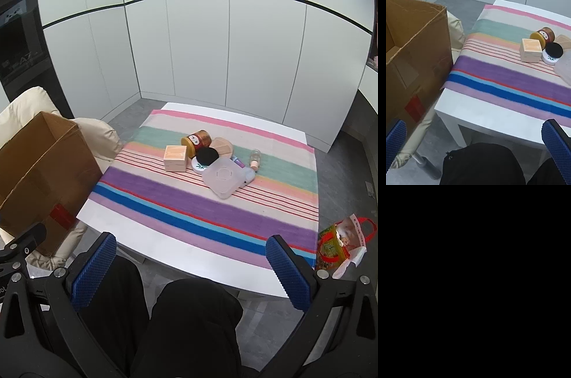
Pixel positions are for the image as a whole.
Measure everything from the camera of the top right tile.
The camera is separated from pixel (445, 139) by 781 millimeters.
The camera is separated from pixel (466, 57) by 439 millimeters.
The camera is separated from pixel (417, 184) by 658 millimeters.
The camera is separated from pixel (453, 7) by 1380 millimeters.
